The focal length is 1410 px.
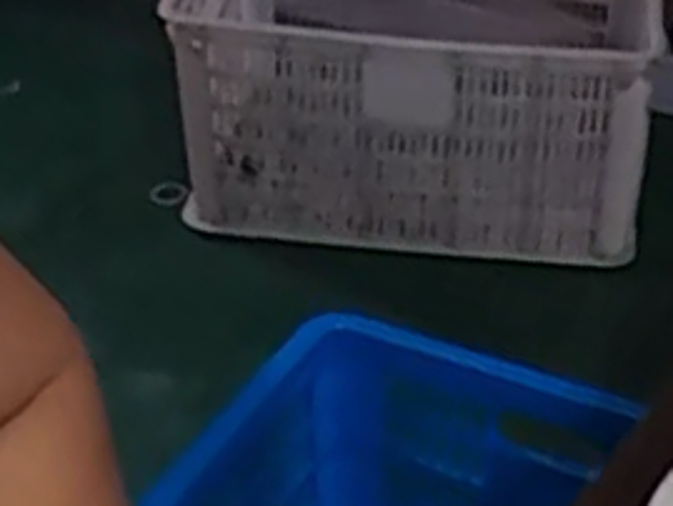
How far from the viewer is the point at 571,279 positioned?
1744 mm

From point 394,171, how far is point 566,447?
64.7 centimetres

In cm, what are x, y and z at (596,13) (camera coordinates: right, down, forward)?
(34.6, -31.8, 188.4)

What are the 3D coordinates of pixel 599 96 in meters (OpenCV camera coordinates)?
(0.294, -0.176, 1.583)

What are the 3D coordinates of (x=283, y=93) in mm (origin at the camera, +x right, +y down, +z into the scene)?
(-58, -178, 1631)

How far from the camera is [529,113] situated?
166.6 cm

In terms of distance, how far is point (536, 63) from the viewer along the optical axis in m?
1.61

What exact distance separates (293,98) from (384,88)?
10.4cm

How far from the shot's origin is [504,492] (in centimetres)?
116.6

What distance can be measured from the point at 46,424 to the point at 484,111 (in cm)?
135.9

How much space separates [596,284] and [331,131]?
0.38 m

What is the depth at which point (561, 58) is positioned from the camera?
157.6 cm

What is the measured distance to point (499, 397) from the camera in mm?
1125

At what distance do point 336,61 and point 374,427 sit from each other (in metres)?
0.57

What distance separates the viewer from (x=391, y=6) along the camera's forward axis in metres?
1.91

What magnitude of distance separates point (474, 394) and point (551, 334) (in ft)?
2.24

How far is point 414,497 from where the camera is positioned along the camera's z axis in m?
1.21

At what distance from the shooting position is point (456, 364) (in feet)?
3.73
